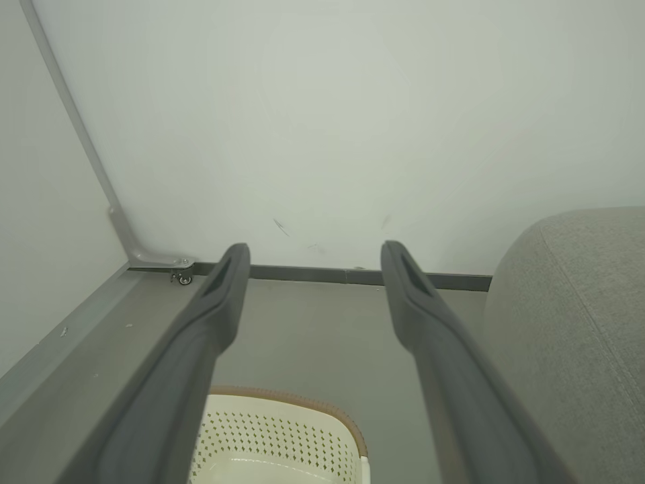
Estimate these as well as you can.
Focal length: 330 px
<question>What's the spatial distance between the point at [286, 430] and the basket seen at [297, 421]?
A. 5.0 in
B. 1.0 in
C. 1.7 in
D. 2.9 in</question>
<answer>C. 1.7 in</answer>
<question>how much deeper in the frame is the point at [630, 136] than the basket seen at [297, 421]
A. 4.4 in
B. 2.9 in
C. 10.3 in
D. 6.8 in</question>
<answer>A. 4.4 in</answer>
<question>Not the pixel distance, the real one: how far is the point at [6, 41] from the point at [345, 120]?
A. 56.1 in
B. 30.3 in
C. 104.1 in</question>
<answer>B. 30.3 in</answer>
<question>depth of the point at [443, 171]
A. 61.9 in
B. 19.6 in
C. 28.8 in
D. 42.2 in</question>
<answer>C. 28.8 in</answer>
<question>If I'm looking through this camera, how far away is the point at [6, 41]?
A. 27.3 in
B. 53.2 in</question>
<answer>A. 27.3 in</answer>
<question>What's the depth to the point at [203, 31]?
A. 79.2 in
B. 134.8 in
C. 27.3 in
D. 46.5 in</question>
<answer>C. 27.3 in</answer>
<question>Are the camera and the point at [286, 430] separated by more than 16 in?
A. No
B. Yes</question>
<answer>B. Yes</answer>
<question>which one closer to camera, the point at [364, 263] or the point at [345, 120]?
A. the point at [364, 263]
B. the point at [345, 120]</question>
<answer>B. the point at [345, 120]</answer>
